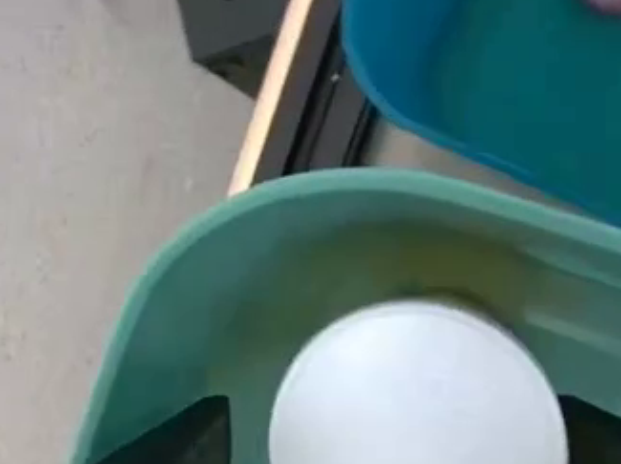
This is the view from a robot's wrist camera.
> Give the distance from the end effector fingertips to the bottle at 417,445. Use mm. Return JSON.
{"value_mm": 22}
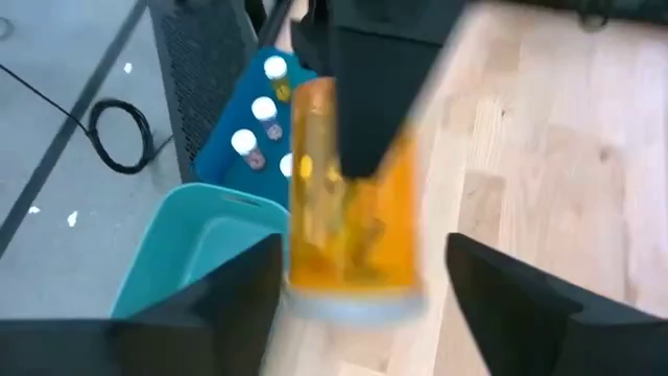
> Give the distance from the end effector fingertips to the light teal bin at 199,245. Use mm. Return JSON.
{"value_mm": 337}
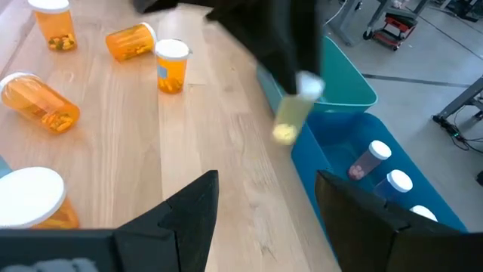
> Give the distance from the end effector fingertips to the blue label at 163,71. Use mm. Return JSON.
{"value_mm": 282}
